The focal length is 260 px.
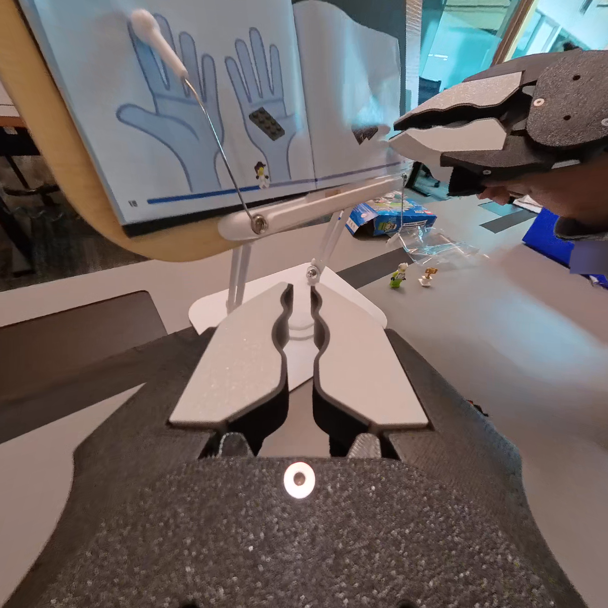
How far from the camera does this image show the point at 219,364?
78 mm

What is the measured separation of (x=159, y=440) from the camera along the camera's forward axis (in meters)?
0.058

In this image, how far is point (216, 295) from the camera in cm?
33.6

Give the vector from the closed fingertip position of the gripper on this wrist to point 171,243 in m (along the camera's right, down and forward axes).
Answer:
(-0.070, -0.023, -0.007)

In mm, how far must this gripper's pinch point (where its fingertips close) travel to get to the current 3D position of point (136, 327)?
240

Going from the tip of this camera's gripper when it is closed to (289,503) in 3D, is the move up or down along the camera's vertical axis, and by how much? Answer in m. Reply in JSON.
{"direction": "down", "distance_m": 0.045}

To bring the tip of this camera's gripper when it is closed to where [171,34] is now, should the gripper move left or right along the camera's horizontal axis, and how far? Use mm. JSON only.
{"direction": "left", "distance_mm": 57}

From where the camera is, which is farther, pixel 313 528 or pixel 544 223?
pixel 544 223

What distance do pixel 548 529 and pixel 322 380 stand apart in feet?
0.926

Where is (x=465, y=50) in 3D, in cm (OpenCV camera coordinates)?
(286.3, -449.0, 451.8)

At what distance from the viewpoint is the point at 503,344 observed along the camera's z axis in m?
0.357

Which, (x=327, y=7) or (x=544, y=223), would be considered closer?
(x=327, y=7)

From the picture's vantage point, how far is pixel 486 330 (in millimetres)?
372

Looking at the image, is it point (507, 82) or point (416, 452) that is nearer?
point (416, 452)

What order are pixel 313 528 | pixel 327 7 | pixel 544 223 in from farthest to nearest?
pixel 544 223 → pixel 327 7 → pixel 313 528

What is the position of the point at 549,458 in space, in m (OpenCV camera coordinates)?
(0.239, 0.151, 0.248)

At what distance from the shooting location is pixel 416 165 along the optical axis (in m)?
2.981

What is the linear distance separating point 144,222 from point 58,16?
72mm

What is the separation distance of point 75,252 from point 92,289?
5.012ft

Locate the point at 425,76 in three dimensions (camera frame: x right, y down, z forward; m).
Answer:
(2.309, -4.308, 4.837)

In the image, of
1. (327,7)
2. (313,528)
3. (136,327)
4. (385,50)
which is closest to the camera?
(313,528)

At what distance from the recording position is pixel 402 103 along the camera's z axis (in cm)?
25.2

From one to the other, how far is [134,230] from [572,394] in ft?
1.541

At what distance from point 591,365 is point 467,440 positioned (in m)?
0.461

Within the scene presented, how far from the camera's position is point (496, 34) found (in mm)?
4228

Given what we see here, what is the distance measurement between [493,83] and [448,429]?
27.0 cm

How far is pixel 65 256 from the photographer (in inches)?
54.83
